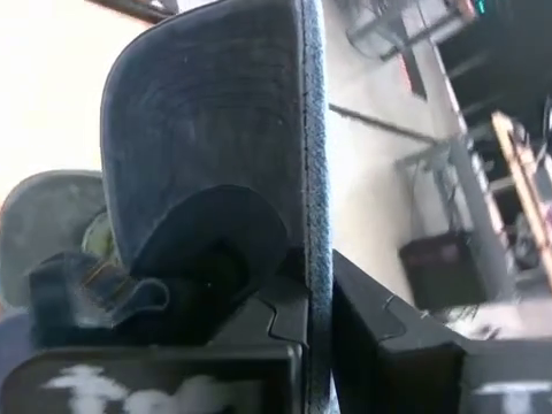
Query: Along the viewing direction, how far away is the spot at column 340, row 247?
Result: The depth is 224.7cm.
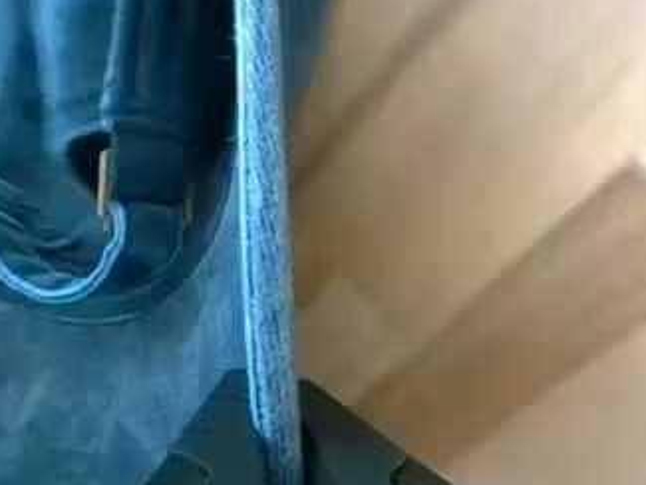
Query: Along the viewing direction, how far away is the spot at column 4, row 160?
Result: The depth is 15.2cm.
